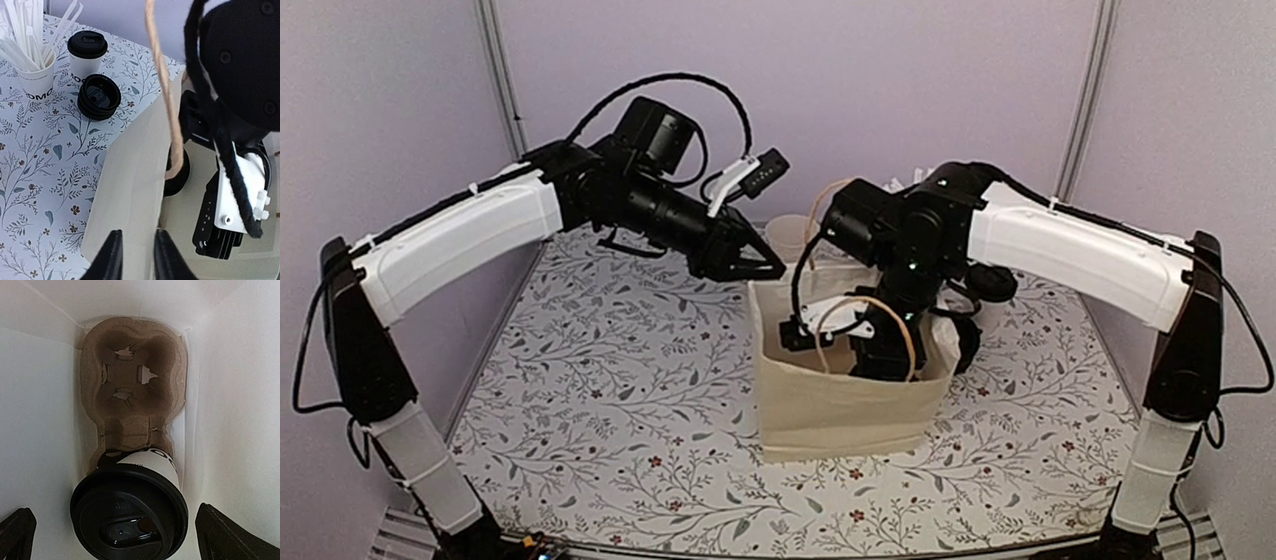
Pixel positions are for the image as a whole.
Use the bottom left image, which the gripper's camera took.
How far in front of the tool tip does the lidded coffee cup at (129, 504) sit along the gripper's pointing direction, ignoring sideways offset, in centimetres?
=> 1.3cm
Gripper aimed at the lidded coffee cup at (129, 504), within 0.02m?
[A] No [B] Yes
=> B
